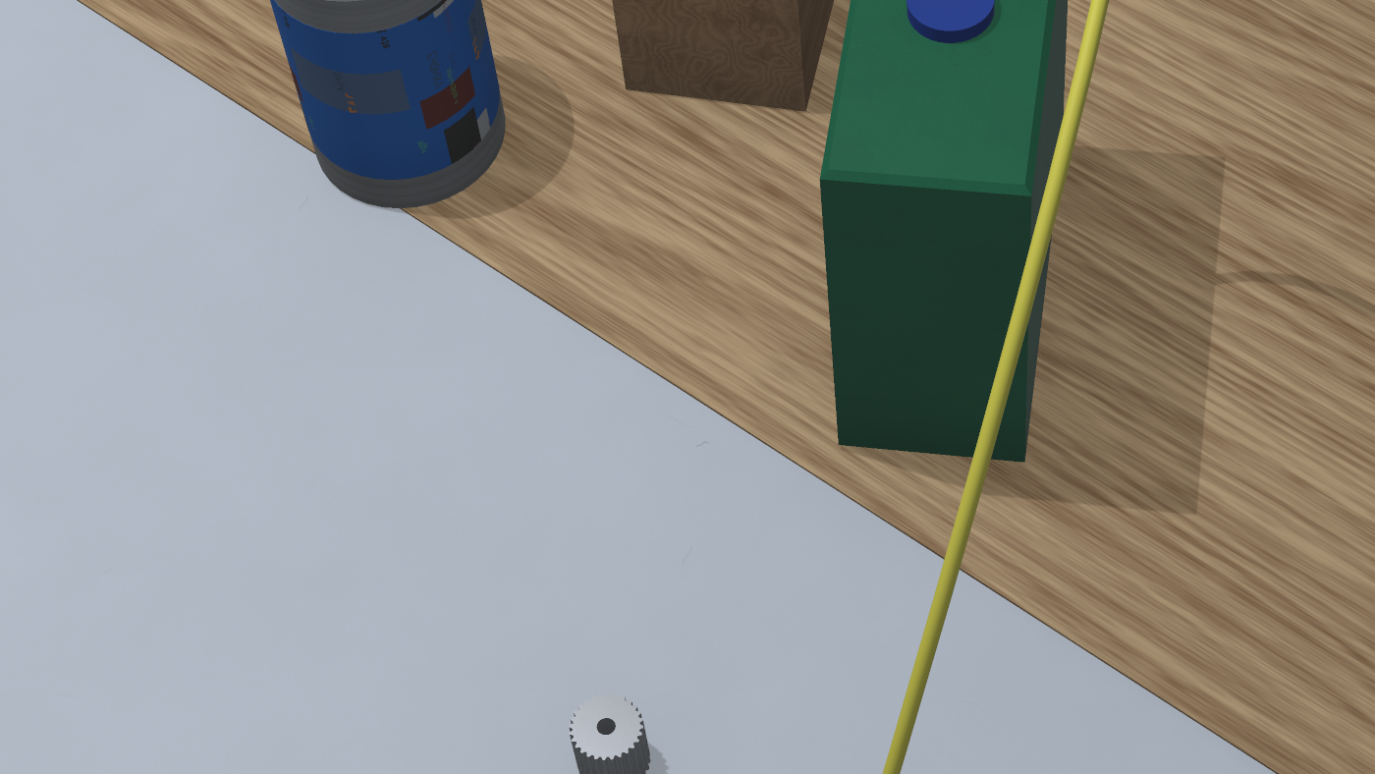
d(the gear at (609, 737), the point at (1313, 191)) (centimeters): 28.8
nearer to lens (the point at (1313, 191) / the point at (852, 30)): point at (852, 30)
measured depth of the gear at (609, 737) (centimeters): 82.0
the point at (1107, 434)–the point at (852, 30) distance (centimeters): 15.7
the point at (768, 21) / the point at (365, 172) distance (centimeters): 13.5
